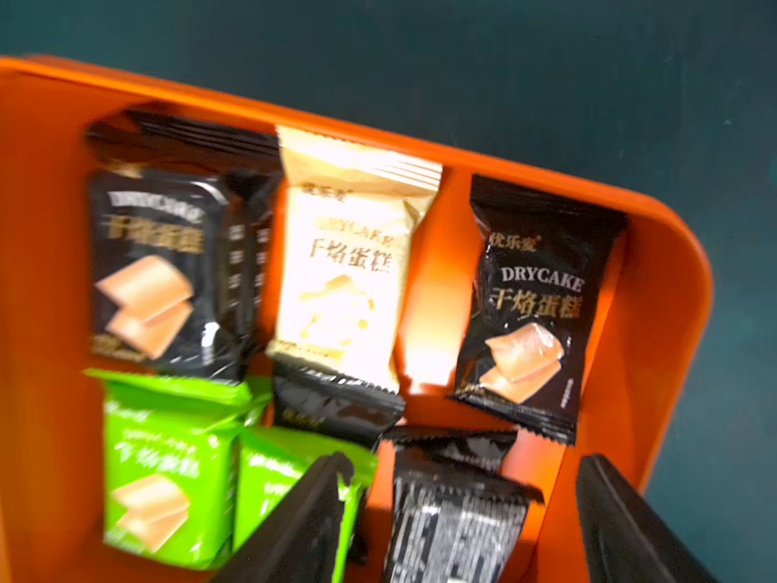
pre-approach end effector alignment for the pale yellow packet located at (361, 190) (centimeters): left 3.0; up 5.4
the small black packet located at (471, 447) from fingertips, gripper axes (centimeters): right 1.0; down 3.4; forward 3.9
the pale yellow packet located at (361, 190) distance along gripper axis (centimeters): 6.6
